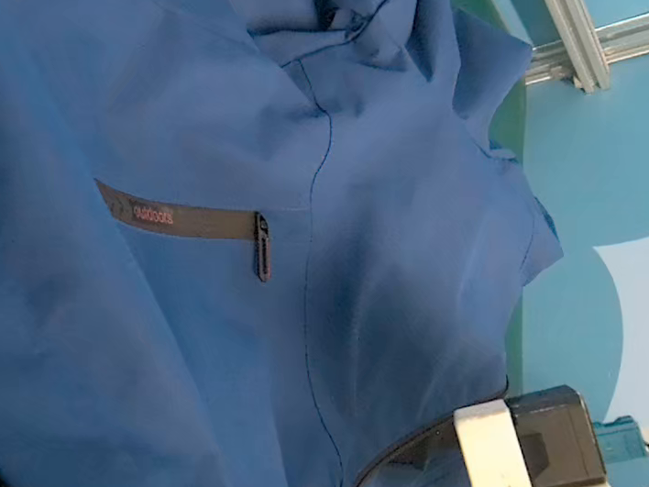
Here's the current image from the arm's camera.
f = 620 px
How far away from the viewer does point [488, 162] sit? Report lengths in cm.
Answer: About 43.0 cm.
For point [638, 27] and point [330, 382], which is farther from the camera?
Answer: Point [638, 27].
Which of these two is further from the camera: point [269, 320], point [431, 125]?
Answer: Point [431, 125].
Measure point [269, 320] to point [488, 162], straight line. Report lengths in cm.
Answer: About 20.2 cm.
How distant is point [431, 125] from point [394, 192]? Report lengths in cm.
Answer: About 5.4 cm.
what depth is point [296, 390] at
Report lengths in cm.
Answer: About 32.0 cm.
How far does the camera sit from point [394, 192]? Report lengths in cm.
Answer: About 36.0 cm.
